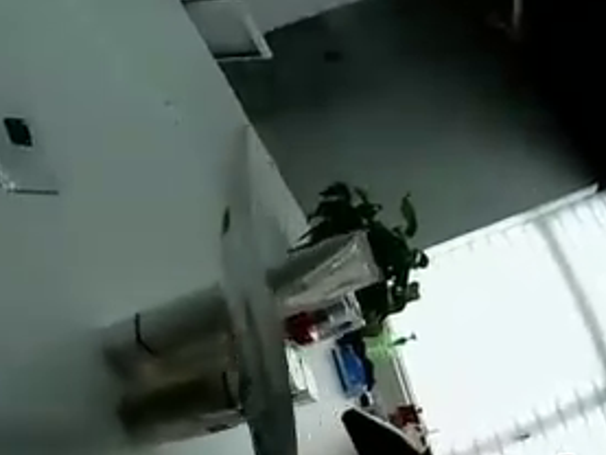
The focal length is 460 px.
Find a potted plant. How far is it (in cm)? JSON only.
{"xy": [344, 211], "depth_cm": 112.4}
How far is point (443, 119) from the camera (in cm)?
295.4
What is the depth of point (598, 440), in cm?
196.3
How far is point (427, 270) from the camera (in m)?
2.670
